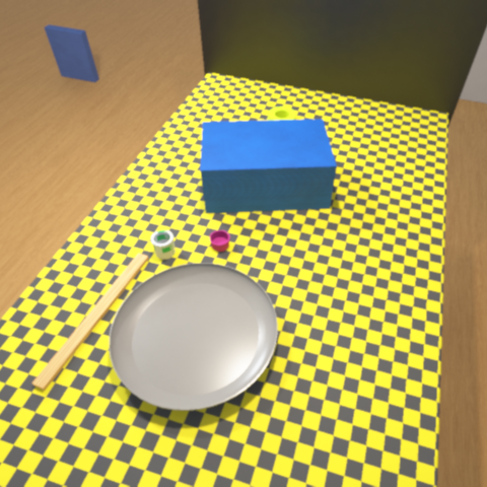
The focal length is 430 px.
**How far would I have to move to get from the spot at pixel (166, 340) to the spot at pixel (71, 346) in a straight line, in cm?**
~12.3 centimetres

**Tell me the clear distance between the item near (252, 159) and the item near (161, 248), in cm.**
~8.7 centimetres

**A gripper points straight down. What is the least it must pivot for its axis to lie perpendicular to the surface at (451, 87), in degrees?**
~90°

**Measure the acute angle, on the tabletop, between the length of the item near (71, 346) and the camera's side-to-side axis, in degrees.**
~65°

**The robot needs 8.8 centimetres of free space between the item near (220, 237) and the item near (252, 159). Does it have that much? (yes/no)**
no

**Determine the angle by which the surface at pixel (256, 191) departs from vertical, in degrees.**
~0°

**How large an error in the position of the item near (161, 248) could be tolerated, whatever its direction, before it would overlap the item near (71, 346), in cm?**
~1.2 centimetres

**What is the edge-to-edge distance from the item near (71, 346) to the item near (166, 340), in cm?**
~3.0 centimetres

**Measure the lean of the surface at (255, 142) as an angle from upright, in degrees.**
~90°

